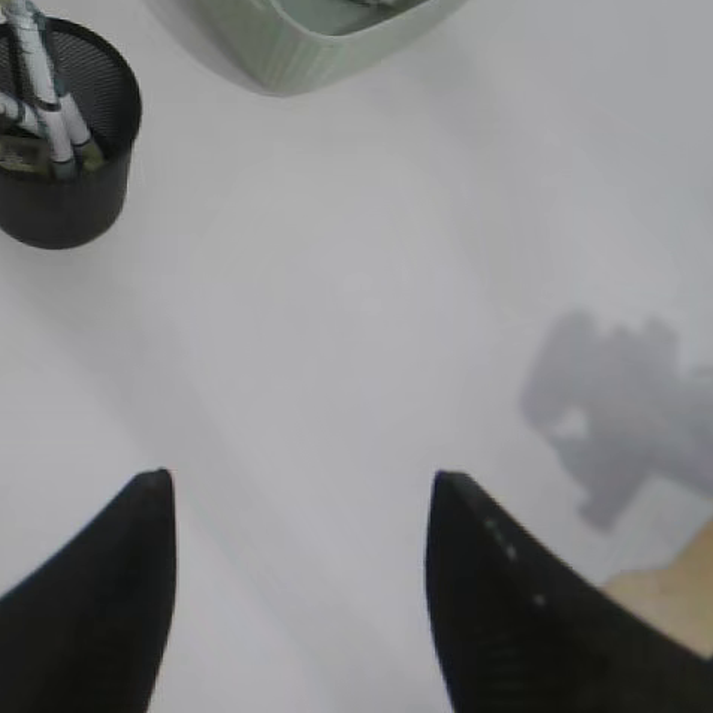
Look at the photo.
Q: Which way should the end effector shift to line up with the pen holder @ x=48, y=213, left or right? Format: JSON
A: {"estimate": "left"}
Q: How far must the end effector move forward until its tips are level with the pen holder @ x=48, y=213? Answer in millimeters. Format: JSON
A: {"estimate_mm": 251}
